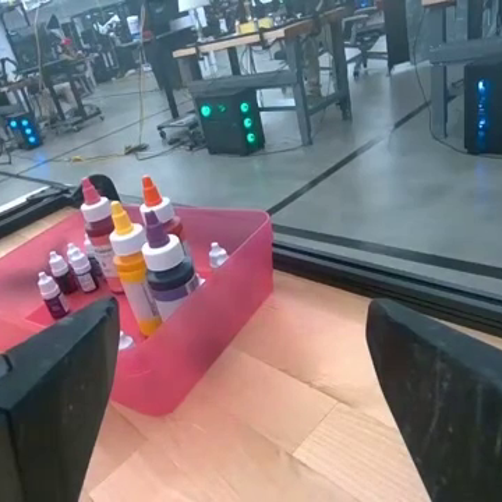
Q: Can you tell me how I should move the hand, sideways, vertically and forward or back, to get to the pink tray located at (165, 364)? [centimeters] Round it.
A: 4 left / 11 down / 15 forward
